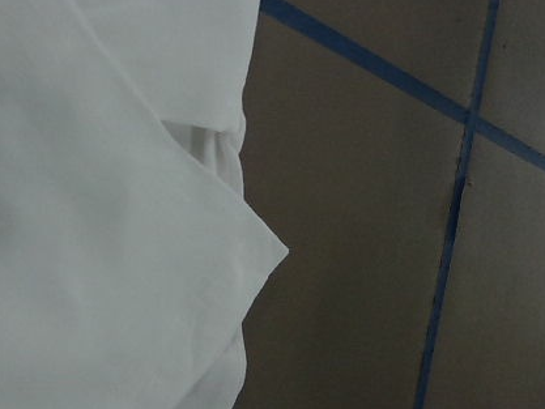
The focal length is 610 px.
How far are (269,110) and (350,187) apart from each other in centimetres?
6.7

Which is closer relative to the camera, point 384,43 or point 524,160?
point 384,43

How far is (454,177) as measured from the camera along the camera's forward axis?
375 millimetres

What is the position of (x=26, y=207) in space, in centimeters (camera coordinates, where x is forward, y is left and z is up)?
(19.1, 7.9, -0.1)

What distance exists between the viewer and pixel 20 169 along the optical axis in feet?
0.620

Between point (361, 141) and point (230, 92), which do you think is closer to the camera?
point (230, 92)

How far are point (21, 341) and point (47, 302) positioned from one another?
0.047 ft

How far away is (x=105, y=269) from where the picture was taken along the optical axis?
0.696 ft

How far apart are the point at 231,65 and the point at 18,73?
87mm

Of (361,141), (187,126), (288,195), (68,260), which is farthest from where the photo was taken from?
(361,141)

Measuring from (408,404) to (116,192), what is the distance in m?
0.231

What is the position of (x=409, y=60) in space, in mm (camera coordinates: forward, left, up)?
(335, -75, 79)

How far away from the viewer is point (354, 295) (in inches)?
12.61

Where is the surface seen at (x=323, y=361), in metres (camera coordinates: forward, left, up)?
(0.308, -0.025, -0.077)

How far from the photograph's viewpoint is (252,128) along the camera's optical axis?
0.863 feet

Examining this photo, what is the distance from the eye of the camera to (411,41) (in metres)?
0.334

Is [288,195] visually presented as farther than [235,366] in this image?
Yes

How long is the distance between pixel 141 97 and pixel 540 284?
36.1 centimetres

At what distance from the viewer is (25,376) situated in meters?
0.196

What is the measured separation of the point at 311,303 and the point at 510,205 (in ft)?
0.639

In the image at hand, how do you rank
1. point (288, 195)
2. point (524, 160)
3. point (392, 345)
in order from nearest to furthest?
point (288, 195), point (392, 345), point (524, 160)

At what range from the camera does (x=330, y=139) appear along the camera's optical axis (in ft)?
0.973

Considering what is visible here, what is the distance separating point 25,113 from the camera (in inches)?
7.41
